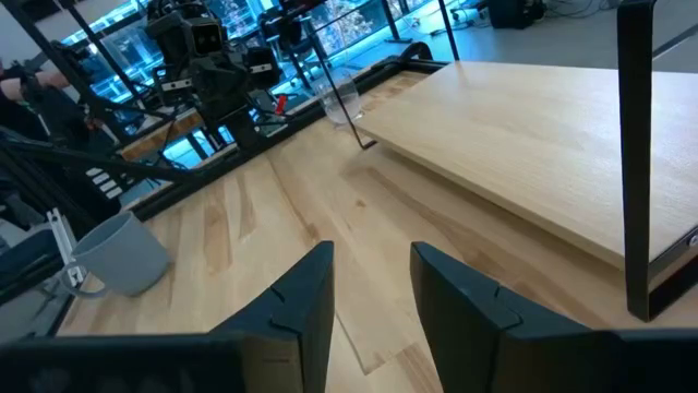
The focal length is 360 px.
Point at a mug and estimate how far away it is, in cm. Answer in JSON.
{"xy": [120, 251], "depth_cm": 44.8}
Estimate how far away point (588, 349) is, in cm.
4.3
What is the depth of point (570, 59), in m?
2.284
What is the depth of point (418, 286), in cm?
10.0
